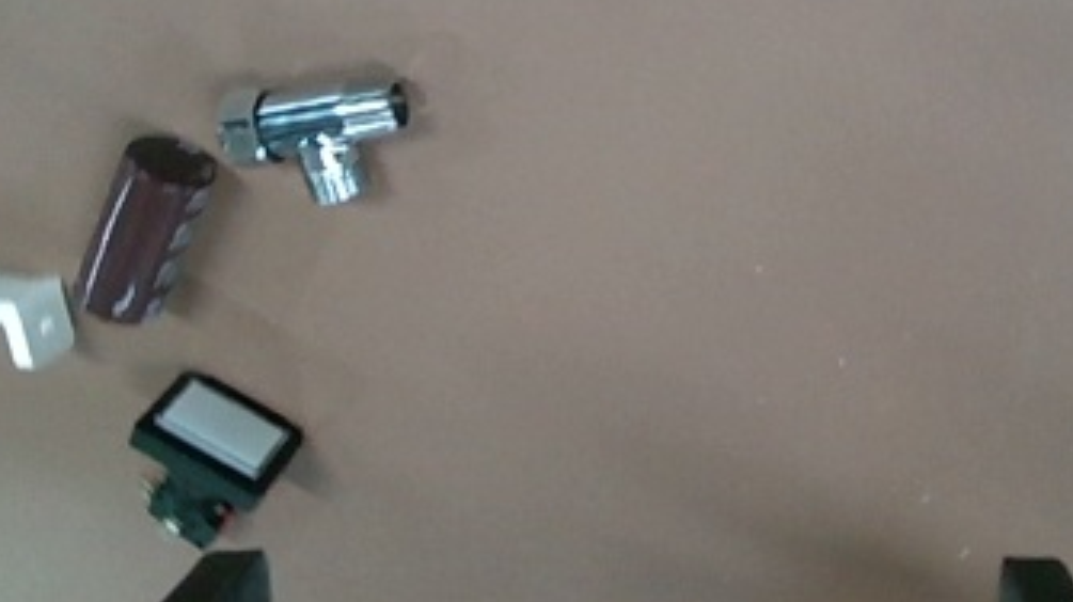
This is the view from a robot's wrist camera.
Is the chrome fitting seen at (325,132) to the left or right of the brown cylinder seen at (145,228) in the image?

right

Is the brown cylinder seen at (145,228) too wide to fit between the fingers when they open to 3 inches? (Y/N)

N

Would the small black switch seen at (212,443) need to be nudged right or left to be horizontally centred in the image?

right

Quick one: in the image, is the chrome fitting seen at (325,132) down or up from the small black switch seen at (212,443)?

up

